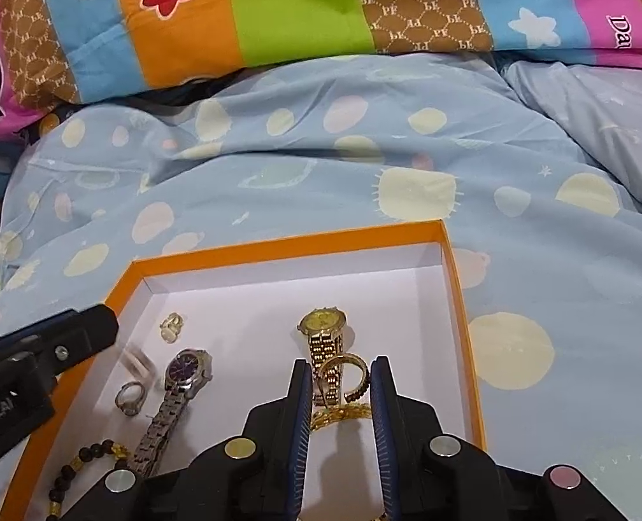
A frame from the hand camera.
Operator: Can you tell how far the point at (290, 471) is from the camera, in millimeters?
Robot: It's 71 mm away.
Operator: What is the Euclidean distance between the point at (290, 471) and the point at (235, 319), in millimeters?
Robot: Close to 160 mm.
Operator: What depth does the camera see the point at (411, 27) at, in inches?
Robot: Estimated at 15.5 in.
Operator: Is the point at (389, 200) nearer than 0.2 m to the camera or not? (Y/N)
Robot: N
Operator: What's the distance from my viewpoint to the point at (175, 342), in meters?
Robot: 0.222 m, roughly.
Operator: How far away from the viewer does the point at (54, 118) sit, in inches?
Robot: Close to 18.9 in.
